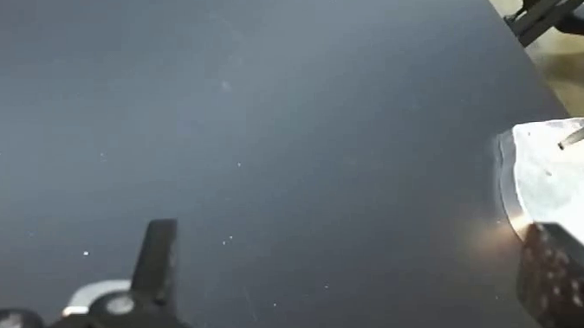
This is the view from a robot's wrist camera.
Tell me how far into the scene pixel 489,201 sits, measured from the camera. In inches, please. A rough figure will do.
25 in

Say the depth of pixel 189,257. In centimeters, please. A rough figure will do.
43 cm

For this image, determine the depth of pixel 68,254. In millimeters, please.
391 mm

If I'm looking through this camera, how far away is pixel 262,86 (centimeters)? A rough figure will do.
55 cm

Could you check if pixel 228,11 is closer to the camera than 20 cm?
No

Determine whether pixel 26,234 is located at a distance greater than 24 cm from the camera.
Yes

